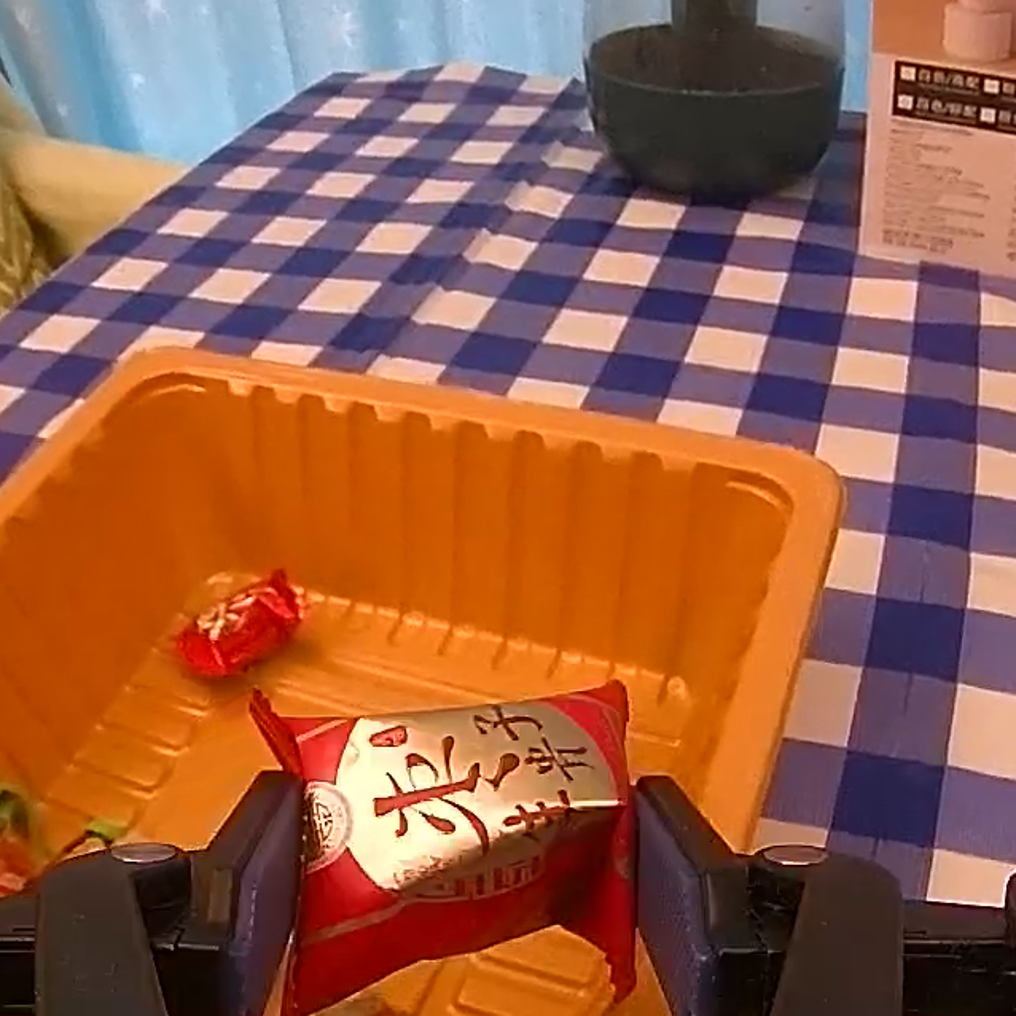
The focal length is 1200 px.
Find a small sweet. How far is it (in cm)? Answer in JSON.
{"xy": [242, 626], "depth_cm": 32.8}
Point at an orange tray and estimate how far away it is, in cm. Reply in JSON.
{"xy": [472, 547], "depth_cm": 33.0}
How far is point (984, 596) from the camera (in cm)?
32.9
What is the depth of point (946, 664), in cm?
31.3
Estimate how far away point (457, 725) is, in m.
0.139
